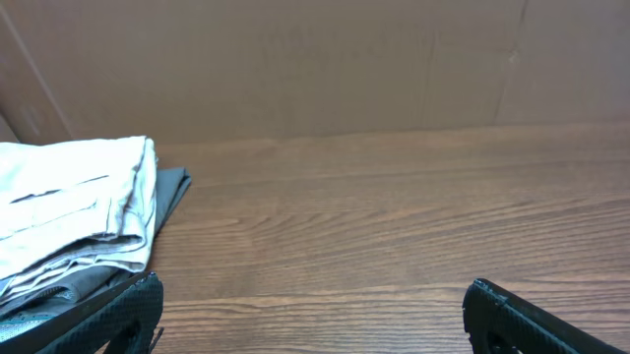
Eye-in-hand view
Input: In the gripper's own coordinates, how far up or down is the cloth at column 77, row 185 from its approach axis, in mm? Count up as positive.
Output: -91
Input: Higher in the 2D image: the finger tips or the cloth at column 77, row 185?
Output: the cloth at column 77, row 185
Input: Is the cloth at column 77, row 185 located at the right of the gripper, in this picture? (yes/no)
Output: no
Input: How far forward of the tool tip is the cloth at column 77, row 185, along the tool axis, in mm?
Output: 242
